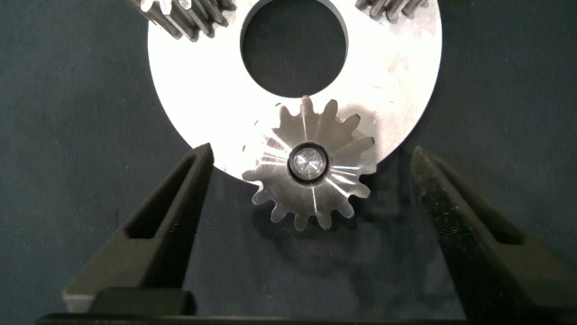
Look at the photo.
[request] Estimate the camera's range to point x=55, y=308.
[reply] Approximately 5.8 inches
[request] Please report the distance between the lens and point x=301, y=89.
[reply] Approximately 5.6 inches
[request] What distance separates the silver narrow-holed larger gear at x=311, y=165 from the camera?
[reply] Approximately 4.2 inches
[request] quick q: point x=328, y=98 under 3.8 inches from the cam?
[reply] Nope
